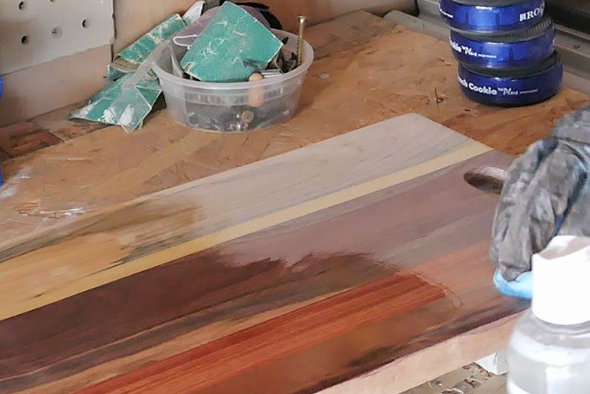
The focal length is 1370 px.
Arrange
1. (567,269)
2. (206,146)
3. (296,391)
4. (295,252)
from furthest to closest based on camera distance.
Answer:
1. (206,146)
2. (295,252)
3. (296,391)
4. (567,269)

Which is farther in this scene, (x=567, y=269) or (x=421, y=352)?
(x=421, y=352)

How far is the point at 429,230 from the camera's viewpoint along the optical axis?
3.56 ft

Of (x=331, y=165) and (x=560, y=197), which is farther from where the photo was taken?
(x=331, y=165)

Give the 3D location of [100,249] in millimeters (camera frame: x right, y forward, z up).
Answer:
(-154, 1075, -42)

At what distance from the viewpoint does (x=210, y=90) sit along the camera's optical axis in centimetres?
144

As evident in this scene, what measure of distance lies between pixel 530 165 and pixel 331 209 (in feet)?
0.60

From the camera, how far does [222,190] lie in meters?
1.17

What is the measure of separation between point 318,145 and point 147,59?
1.15 ft

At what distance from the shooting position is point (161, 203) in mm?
1146

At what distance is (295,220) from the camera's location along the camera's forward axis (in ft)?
3.63

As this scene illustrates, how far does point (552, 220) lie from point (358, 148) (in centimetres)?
27

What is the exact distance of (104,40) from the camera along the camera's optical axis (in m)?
1.55

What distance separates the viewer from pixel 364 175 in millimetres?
1179

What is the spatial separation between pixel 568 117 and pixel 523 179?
0.20ft

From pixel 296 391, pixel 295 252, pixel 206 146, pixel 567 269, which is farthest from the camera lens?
pixel 206 146

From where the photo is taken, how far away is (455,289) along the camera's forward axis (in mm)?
998

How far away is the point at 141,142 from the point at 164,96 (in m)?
0.08

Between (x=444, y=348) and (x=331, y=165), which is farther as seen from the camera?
(x=331, y=165)

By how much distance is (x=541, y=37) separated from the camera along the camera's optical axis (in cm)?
149

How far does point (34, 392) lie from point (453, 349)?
0.28 m

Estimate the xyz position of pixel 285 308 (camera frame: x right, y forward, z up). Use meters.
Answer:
(-0.01, 0.98, -0.08)

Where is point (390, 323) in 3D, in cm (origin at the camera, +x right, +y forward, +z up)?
(6, 96, -9)
